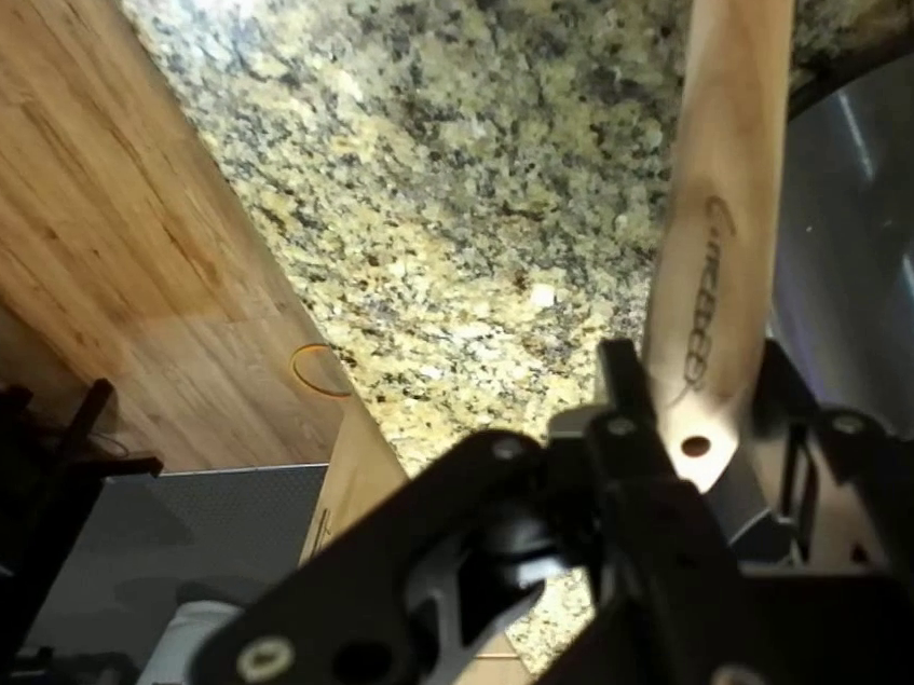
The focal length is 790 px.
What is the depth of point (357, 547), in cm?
9.8
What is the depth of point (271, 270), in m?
1.665
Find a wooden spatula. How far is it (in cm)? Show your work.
Location: (712, 279)
Edges: (669, 199), (777, 214)
Size in the image = sqrt((777 - 669)**2 + (214 - 199)**2) = 109 px
True size ~ 2.0 cm
Distance from the camera = focal length * true size / size in the image = 790 * 2.0 / 109 = 14.5 cm
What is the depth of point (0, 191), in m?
1.559
